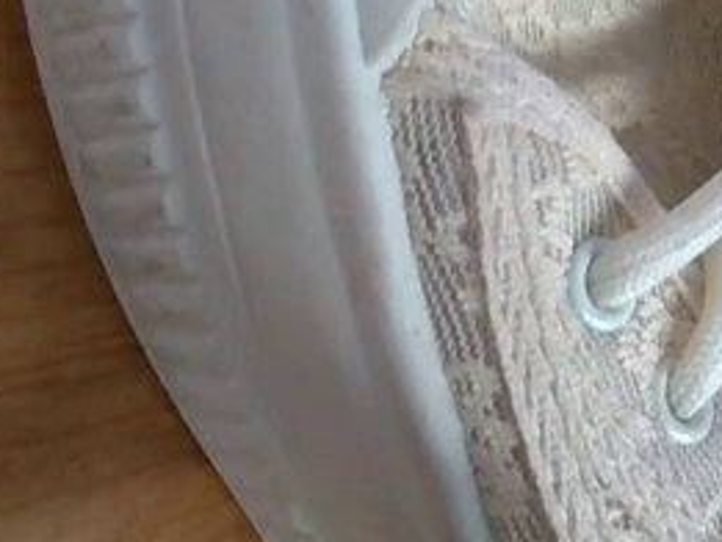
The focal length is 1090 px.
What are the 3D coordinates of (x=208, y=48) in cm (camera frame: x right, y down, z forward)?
(-1.3, -1.9, 9.7)

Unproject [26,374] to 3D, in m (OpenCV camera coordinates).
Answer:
(-0.034, 0.011, 0.120)

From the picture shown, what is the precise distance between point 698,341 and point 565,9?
0.043m

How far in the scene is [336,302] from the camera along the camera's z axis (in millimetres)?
98

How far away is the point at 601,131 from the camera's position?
0.103 metres

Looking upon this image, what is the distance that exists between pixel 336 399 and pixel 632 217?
0.110 feet

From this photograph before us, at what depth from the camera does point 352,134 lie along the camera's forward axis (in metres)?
0.092

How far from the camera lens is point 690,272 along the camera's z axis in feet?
0.356

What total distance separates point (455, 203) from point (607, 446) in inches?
1.07

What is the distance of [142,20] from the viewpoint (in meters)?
0.101

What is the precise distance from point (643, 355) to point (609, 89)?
41 millimetres

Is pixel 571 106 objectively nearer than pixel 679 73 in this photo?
Yes

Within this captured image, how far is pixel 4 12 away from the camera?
0.120m

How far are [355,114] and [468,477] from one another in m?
0.034

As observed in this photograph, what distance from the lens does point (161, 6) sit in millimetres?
99

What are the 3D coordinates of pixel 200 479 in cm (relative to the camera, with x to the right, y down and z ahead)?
(-1.8, 2.4, 13.1)

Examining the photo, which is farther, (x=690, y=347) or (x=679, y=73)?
(x=679, y=73)

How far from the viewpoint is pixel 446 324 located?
0.313 feet

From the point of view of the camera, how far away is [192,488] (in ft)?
0.428

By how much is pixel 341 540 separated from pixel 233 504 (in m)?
0.025
